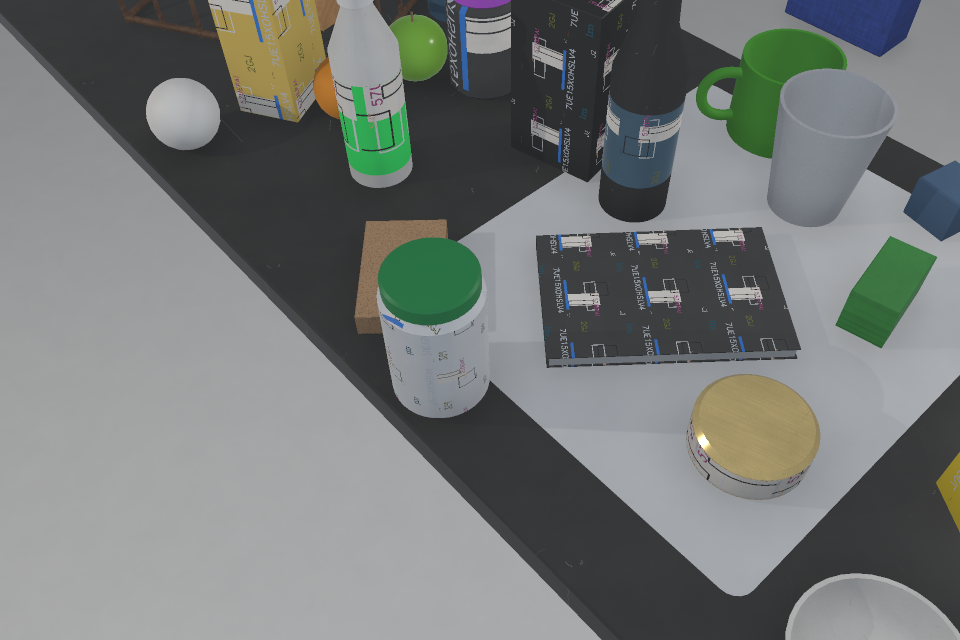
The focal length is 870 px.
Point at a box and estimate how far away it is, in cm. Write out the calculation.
Pixel: (885, 291)
Edges: (856, 335), (913, 247)
Apparent span = √((913 − 856)² + (335 − 247)²) = 105 px
Actual span ≈ 8.2 cm
Distance = focal length × actual span ÷ apparent span = 870 × 8.2 ÷ 105 = 67.9 cm
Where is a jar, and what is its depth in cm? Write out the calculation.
Pixel: (435, 326)
Edges: (382, 330), (487, 325)
Apparent span = √((487 − 382)² + (330 − 325)²) = 105 px
Actual span ≈ 7.0 cm
Distance = focal length × actual span ÷ apparent span = 870 × 7.0 ÷ 105 = 58.0 cm
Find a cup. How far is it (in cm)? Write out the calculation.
Pixel: (822, 158)
Edges: (773, 211), (857, 73)
Apparent span = √((857 − 773)² + (211 − 73)²) = 162 px
Actual span ≈ 12.8 cm
Distance = focal length × actual span ÷ apparent span = 870 × 12.8 ÷ 162 = 68.7 cm
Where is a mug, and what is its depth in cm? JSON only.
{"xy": [761, 91], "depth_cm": 76.3}
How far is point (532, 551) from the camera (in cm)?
57.1
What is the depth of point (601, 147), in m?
0.779
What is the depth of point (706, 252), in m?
0.717
